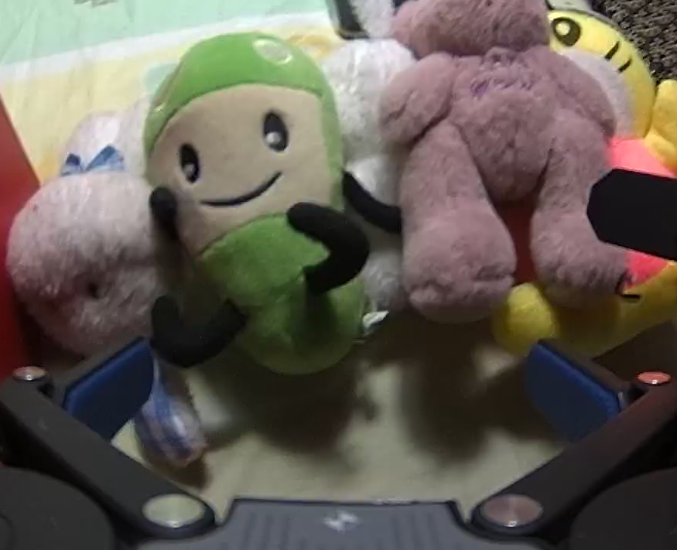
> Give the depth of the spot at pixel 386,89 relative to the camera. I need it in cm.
The camera is 22.7 centimeters from the spot at pixel 386,89.
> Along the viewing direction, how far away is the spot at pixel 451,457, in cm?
I'd estimate 24.5 centimeters.
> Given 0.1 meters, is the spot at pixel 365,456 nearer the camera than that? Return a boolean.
False
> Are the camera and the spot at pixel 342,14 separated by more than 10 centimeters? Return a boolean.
True
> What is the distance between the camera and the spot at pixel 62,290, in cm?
Looks like 19.8 centimeters.
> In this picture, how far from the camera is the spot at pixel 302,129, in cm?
The depth is 19.7 centimeters.
